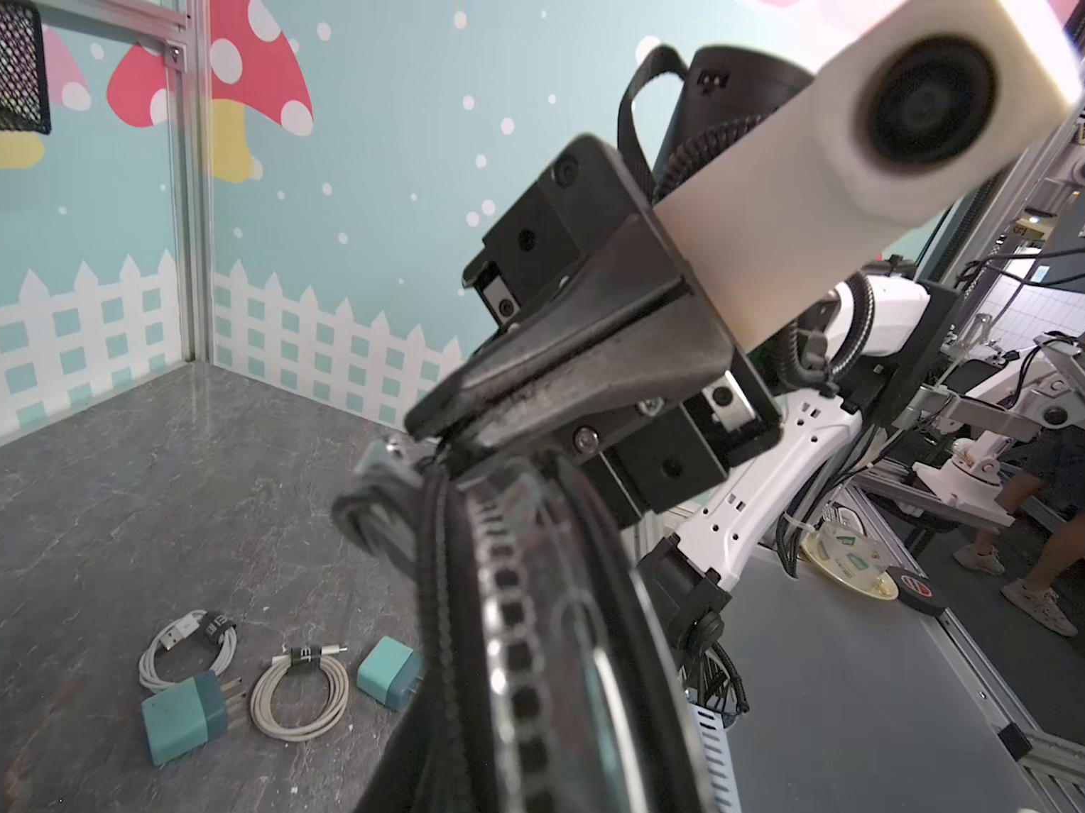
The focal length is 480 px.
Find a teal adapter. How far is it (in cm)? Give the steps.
Location: (192, 711)
Edge pixels: (178, 683), (207, 741)
Apparent size = sqrt((207 - 178)^2 + (741 - 683)^2) = 65 px
Actual size ≈ 4.6 cm
Distance = focal length * actual size / apparent size = 480 * 4.6 / 65 = 34.0 cm
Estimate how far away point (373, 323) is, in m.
0.756
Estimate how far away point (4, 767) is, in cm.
31.7
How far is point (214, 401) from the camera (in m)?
0.698
